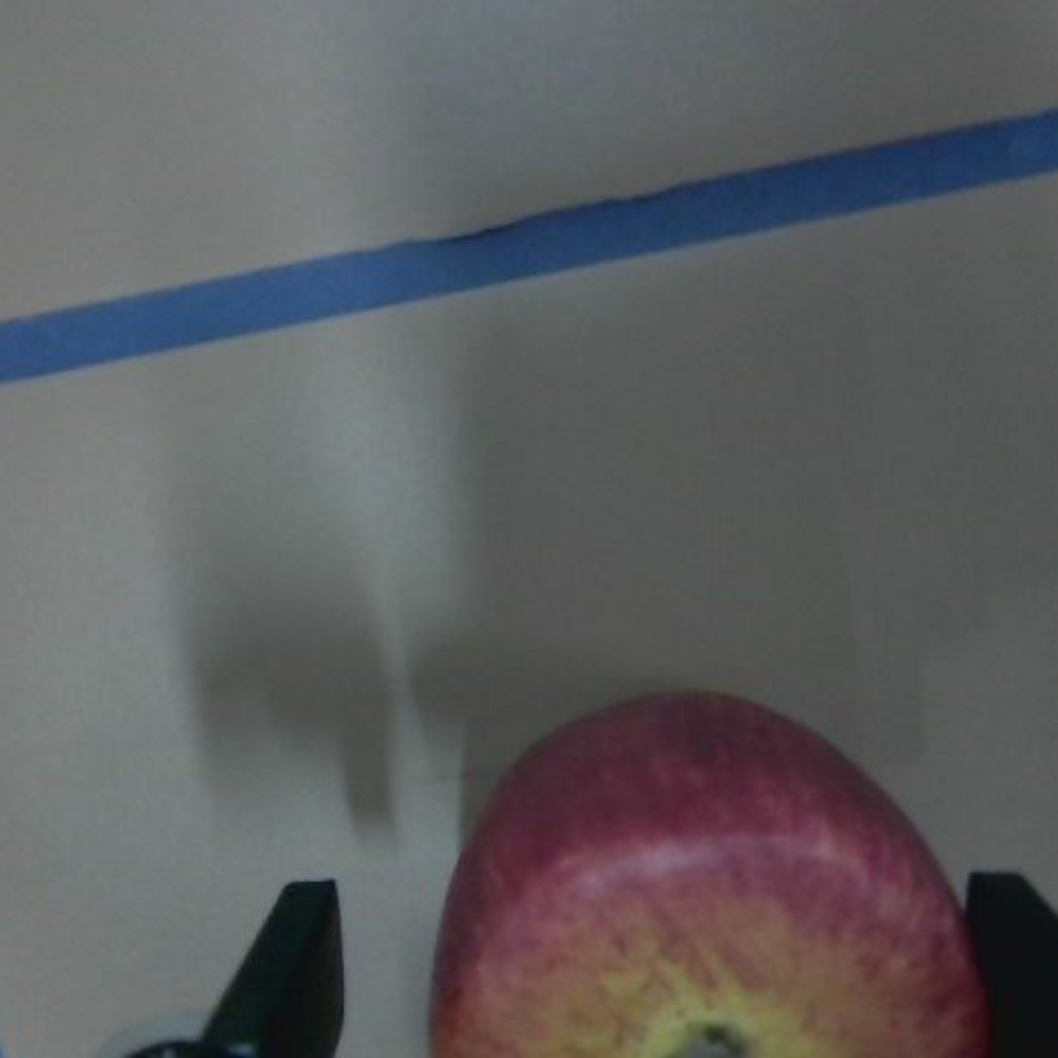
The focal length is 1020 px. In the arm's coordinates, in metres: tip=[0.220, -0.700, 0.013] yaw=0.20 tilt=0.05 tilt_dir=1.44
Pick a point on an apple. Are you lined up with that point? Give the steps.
Apple: pixel (684, 882)
Where the gripper would land: (645, 899)
Offset right in the image ≈ 0.003 m
Offset up in the image ≈ 0.014 m
Image right, in the arm's axes = (cos(yaw), sin(yaw)) = (cos(0.20), sin(0.20)) = (0.980, 0.199)
Image up, in the arm's axes = (-sin(yaw), cos(yaw)) = (-0.199, 0.980)
Move = offset right × image right + offset up × image up = 0.003 × (0.980, 0.199) + 0.014 × (-0.199, 0.980) = (0.000, 0.014) m
Goal = tip + move = (0.220, -0.700) + (0.000, 0.014) = (0.220, -0.686) m
Length of the move = √(0.000² + 0.014²) = 0.014 m
Lined up (within 0.02 m)? 0.014 < 0.02, so yes
